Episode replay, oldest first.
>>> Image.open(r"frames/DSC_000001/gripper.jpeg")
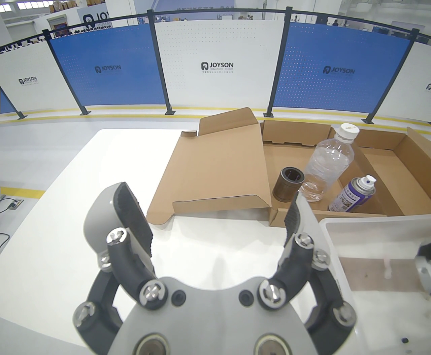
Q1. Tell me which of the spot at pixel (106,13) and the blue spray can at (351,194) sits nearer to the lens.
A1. Closer: the blue spray can at (351,194)

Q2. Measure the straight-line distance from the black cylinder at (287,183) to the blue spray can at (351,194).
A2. Around 12 centimeters.

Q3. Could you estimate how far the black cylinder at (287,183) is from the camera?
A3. 33 centimeters, roughly.

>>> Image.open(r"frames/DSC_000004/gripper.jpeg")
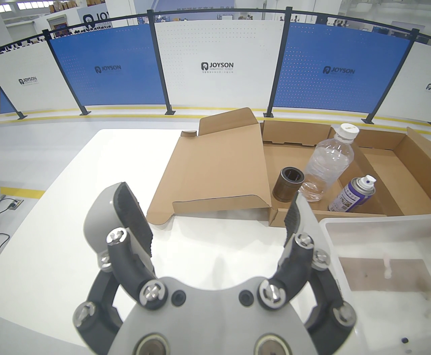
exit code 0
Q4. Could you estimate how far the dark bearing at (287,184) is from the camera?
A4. 34 centimeters, roughly.

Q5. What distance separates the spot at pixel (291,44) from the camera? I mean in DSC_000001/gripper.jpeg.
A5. Roughly 173 centimeters.

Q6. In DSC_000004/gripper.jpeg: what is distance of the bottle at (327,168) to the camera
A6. 30 centimeters or so.

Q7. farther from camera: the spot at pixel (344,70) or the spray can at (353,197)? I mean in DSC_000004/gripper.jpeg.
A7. It's the spot at pixel (344,70).

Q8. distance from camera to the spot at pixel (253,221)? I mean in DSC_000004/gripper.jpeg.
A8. Estimated at 35 centimeters.

